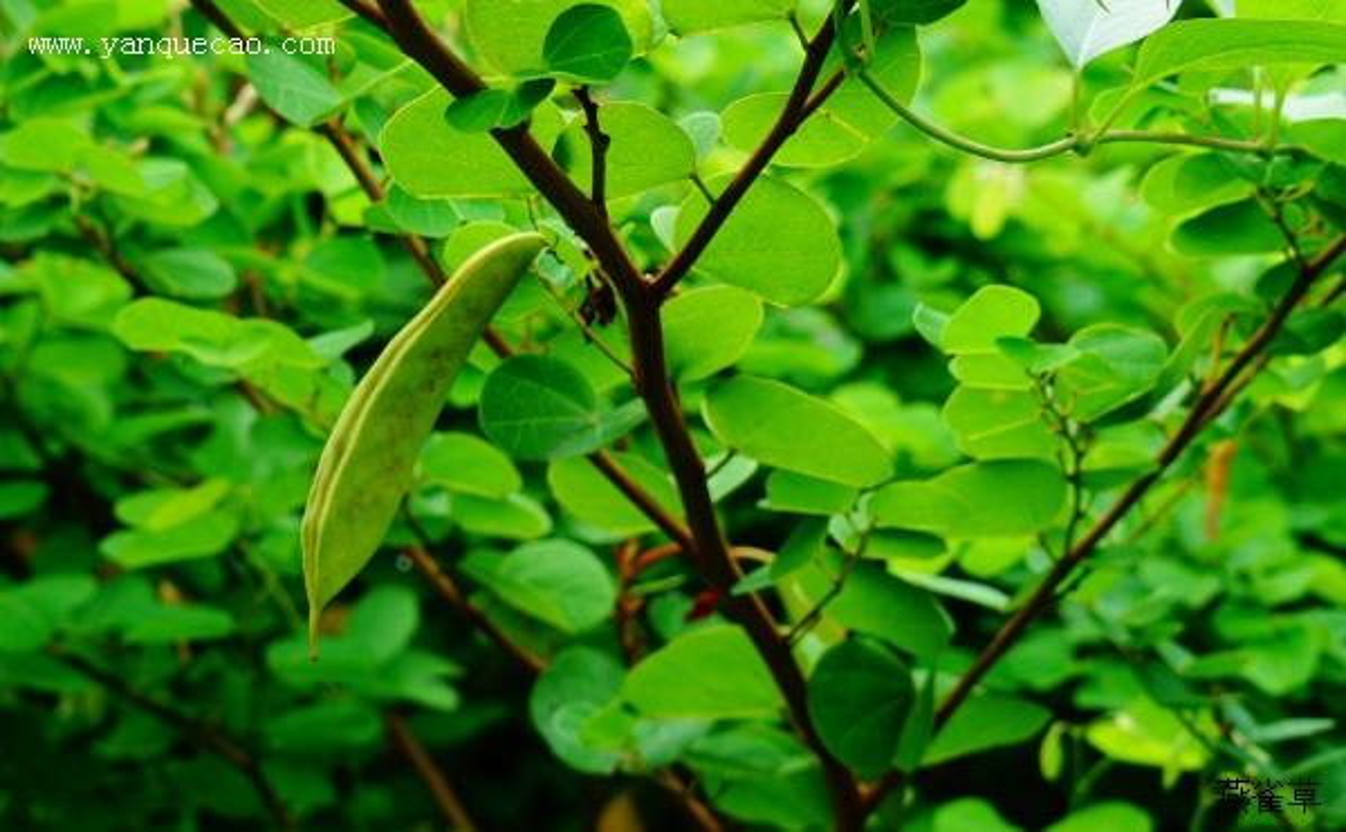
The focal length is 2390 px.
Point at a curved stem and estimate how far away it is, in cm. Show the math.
Location: (1129, 496)
Edges: (869, 810), (1344, 236)
Apparent size = sqrt((1344 - 869)^2 + (810 - 236)^2) = 745 px
Actual size ≈ 16.8 cm
Distance = focal length * actual size / apparent size = 2390 * 16.8 / 745 = 53.9 cm
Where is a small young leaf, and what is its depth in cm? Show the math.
Location: (976, 501)
Edges: (871, 510), (1064, 492)
Apparent size = sqrt((1064 - 871)^2 + (510 - 492)^2) = 194 px
Actual size ≈ 4.3 cm
Distance = focal length * actual size / apparent size = 2390 * 4.3 / 194 = 53.0 cm
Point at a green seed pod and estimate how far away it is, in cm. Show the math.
Location: (395, 418)
Edges: (310, 651), (517, 234)
Apparent size = sqrt((517 - 310)^2 + (651 - 234)^2) = 466 px
Actual size ≈ 8.3 cm
Distance = focal length * actual size / apparent size = 2390 * 8.3 / 466 = 42.6 cm
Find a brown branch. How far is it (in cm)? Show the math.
Location: (757, 158)
Edges: (662, 294), (831, 19)
Apparent size = sqrt((831 - 662)^2 + (294 - 19)^2) = 323 px
Actual size ≈ 5.7 cm
Distance = focal length * actual size / apparent size = 2390 * 5.7 / 323 = 42.2 cm
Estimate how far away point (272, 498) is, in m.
0.68
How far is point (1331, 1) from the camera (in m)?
0.45
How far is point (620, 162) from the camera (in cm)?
44.5
